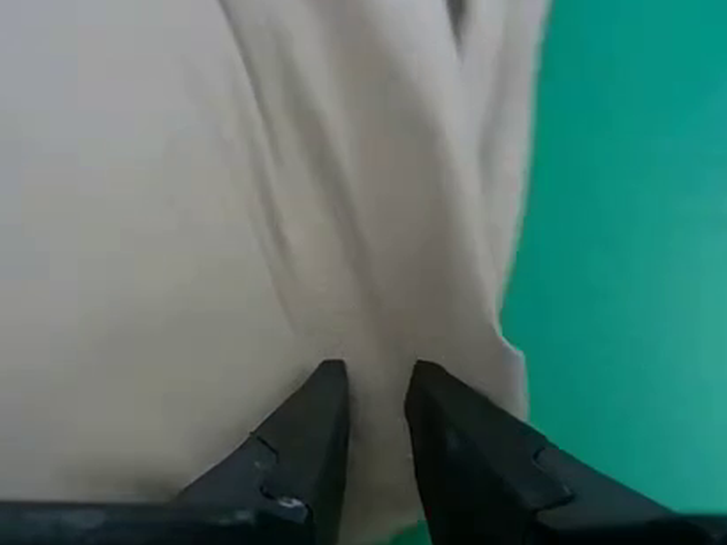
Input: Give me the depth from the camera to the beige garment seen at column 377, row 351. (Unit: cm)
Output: 12.2 cm
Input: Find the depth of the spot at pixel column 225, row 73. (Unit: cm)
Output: 13.1 cm
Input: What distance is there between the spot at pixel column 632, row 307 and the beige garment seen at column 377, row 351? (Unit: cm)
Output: 5.8 cm
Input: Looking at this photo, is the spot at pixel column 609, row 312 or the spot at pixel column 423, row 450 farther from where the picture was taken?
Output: the spot at pixel column 609, row 312
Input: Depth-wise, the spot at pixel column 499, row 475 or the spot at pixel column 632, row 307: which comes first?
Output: the spot at pixel column 499, row 475
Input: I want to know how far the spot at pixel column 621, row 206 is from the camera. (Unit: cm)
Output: 14.0 cm
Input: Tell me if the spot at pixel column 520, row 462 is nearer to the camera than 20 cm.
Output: yes
